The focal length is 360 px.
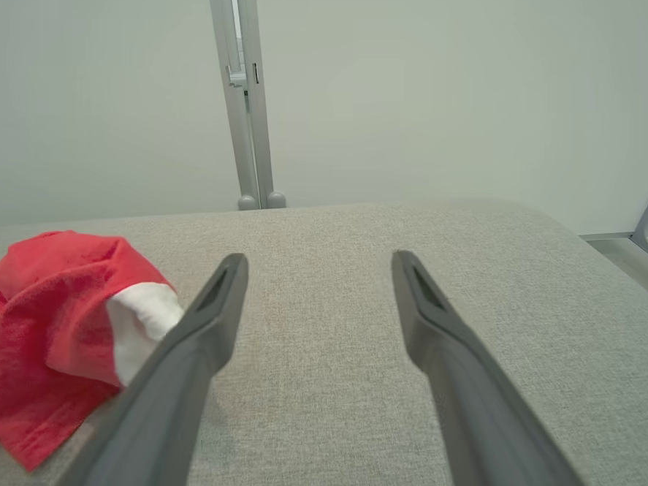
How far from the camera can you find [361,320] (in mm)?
284

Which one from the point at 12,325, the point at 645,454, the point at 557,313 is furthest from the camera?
the point at 557,313

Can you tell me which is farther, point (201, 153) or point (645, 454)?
point (201, 153)

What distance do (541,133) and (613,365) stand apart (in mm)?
621

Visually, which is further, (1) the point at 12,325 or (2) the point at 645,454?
(2) the point at 645,454

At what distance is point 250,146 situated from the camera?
2.243 feet

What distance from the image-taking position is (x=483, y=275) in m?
0.332

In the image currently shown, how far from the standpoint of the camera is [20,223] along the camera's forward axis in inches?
27.76

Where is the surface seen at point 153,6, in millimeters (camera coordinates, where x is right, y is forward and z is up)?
(-273, 546, 380)

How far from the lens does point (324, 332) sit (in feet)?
0.895

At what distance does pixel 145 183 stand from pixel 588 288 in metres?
0.710

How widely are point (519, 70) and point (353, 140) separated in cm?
32.6

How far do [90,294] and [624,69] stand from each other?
0.914m

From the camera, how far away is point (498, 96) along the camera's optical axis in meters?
0.682

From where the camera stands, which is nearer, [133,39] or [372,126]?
[133,39]

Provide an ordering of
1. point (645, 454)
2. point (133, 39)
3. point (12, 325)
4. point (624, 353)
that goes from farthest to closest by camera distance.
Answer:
point (133, 39), point (624, 353), point (645, 454), point (12, 325)

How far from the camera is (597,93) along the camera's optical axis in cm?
69.4

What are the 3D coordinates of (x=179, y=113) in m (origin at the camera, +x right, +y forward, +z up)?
(-0.263, 0.635, 0.236)

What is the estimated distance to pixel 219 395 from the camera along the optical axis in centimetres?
22.8

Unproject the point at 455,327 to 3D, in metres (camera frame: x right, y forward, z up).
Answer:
(0.029, 0.083, -0.019)

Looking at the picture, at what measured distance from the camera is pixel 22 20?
528 mm

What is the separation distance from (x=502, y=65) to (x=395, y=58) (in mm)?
198

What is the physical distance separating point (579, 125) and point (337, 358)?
0.757 meters
